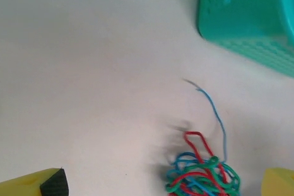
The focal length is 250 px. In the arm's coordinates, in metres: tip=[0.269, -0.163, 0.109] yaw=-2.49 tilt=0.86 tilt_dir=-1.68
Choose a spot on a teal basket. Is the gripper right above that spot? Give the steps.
Teal basket: at (254, 0)
Going straight down, the gripper lands at: (77, 155)
Gap right in the picture ≈ 0.094 m
Gap up in the picture ≈ 0.105 m
Picture right, in the arm's axes = (cos(yaw), sin(yaw)) = (cos(-2.49), sin(-2.49)) = (-0.795, -0.606)
Picture up, in the arm's axes = (-sin(yaw), cos(yaw)) = (0.606, -0.795)
Move = gap right · picture right + gap up · picture up = 0.094 · (-0.795, -0.606) + 0.105 · (0.606, -0.795) = (-0.011, -0.140) m
Target = tip + move = (0.269, -0.163) + (-0.011, -0.140) = (0.258, -0.303) m
Length of the move = √((-0.011)² + (-0.140)²) = 0.140 m
Lined up (within 0.02 m)? 0.140 ≥ 0.02, so no
